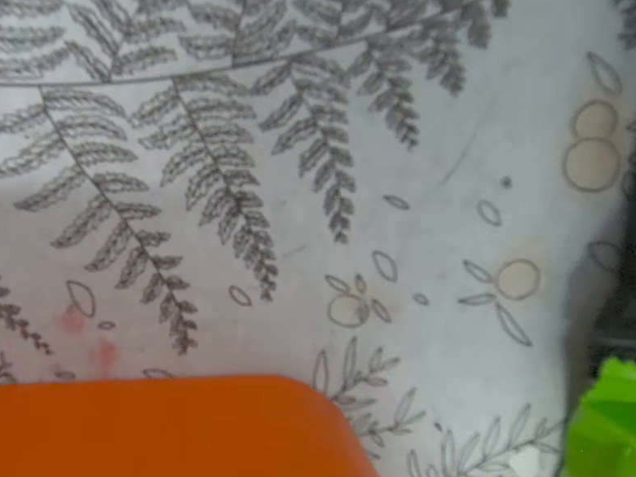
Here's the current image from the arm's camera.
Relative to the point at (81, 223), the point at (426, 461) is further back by 33 mm.
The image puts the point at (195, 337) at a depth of 109 mm.
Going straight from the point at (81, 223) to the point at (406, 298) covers 66 mm.
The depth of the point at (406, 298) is 120 mm.
